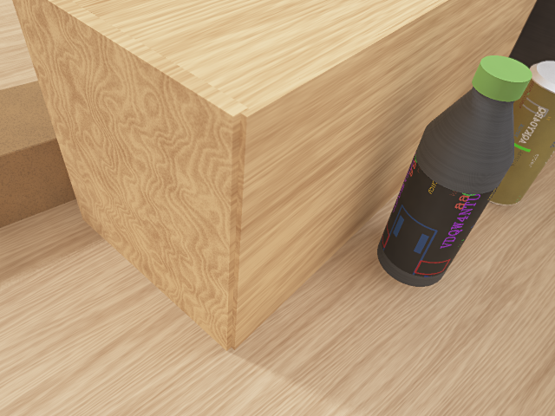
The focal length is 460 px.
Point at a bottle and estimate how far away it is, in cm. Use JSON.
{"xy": [453, 175], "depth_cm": 30.1}
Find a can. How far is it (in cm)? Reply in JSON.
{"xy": [531, 134], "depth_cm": 40.2}
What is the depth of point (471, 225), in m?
0.339
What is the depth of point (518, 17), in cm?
45.9
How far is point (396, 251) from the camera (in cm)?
37.4
